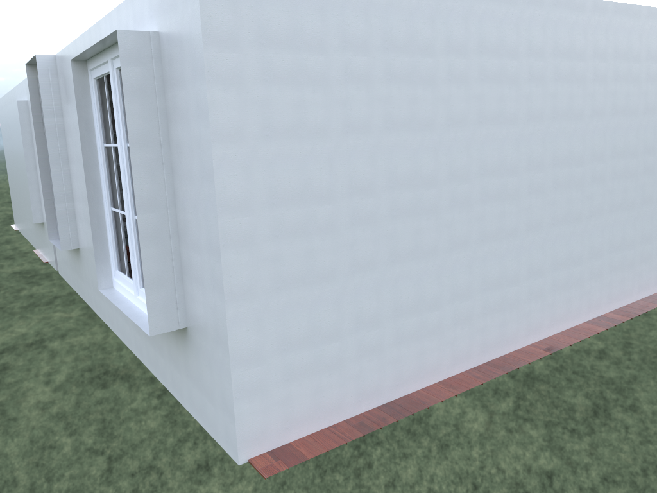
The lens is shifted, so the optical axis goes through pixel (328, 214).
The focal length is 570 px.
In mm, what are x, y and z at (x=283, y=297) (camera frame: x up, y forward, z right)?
(-517, 3551, -283)

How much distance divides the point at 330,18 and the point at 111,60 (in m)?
1.73

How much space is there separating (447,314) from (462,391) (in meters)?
0.58

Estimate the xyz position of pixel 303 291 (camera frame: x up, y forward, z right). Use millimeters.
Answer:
(-492, 3629, -162)

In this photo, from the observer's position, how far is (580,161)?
5.21m

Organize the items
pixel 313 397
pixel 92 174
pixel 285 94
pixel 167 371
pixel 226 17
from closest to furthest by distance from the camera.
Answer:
pixel 226 17 < pixel 285 94 < pixel 313 397 < pixel 167 371 < pixel 92 174

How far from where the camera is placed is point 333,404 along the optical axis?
3.86 meters

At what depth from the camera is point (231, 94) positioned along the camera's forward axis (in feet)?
10.6

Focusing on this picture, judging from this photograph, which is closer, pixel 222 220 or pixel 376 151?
pixel 222 220

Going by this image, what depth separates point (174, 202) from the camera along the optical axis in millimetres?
3817

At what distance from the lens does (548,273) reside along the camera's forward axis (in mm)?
5091

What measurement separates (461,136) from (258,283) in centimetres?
195

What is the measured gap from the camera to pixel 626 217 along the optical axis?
575 centimetres

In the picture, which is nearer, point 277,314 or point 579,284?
point 277,314

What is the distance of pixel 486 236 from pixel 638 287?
2551 millimetres

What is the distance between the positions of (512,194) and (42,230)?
8194 millimetres

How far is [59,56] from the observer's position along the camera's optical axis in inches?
254

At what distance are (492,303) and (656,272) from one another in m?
2.69

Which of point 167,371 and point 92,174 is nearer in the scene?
point 167,371

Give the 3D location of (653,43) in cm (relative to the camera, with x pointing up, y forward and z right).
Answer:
(172, 571, 327)

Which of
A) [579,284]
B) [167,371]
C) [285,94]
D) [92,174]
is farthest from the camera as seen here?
[579,284]

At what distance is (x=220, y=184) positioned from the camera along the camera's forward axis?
10.6 feet

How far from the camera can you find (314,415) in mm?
3778
